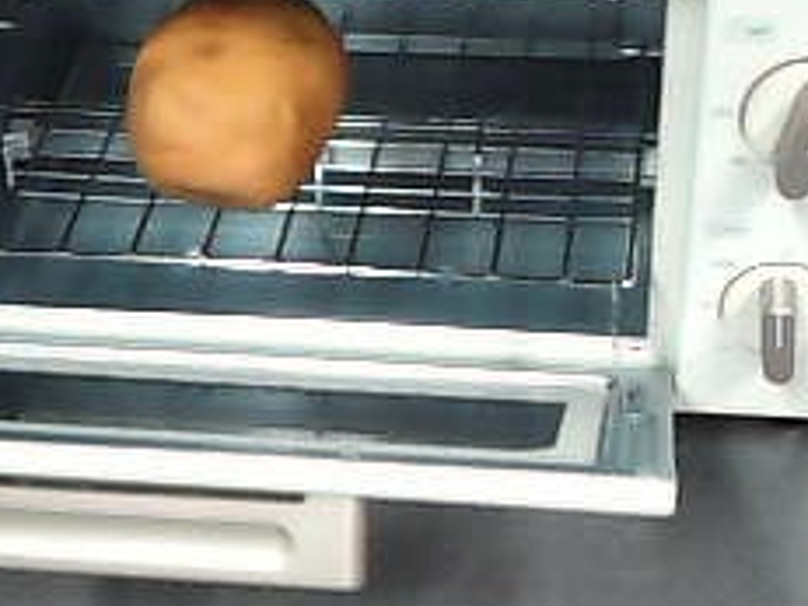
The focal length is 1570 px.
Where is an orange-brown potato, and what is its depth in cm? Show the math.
Position in the image: (243, 75)
Opposite edges: (131, 94), (344, 94)
Apparent size = 344 − 131 = 213 px
Physical size ≈ 6.7 cm
Depth = focal length × physical size ÷ apparent size = 1570 × 6.7 ÷ 213 = 49.4 cm
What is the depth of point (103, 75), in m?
0.64
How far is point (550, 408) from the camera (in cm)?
56.5
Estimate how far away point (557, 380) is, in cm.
53.9
